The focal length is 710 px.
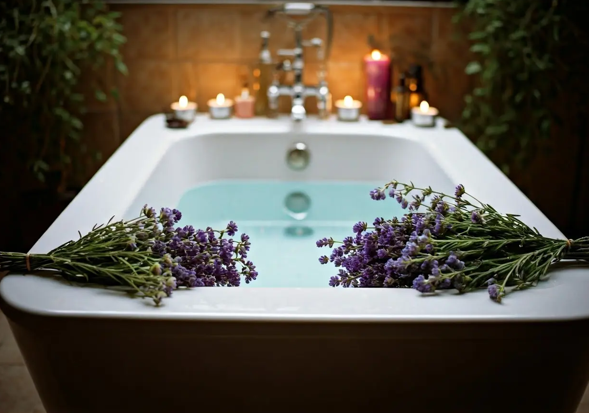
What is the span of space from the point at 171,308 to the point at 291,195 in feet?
4.90

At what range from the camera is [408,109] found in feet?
8.86

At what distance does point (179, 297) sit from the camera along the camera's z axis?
3.67 ft

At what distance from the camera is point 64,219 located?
4.95 feet

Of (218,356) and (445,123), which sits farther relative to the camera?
(445,123)

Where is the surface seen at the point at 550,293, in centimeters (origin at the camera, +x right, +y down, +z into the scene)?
(41, 14, 115)

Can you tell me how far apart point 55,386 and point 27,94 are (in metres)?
1.62

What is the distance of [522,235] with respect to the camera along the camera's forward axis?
1245mm

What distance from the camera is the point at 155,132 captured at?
8.08ft

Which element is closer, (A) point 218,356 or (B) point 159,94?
(A) point 218,356

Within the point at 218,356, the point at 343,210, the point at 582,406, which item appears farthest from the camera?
the point at 343,210

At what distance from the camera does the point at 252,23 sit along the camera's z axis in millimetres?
2758

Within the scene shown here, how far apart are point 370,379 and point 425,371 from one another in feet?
0.28

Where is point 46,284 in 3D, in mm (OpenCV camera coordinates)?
(-405, 128, 1163)

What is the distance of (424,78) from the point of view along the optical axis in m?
2.83

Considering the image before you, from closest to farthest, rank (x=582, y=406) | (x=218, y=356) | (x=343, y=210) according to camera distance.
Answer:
(x=218, y=356), (x=582, y=406), (x=343, y=210)

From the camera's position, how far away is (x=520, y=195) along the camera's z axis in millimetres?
1716

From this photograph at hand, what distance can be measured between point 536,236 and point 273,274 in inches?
31.3

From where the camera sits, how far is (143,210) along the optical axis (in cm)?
126

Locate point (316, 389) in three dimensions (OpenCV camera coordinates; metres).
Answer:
(0.04, 0.29, 1.11)

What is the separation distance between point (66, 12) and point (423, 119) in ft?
4.35

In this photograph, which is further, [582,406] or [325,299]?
[582,406]

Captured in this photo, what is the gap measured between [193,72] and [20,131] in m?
0.69
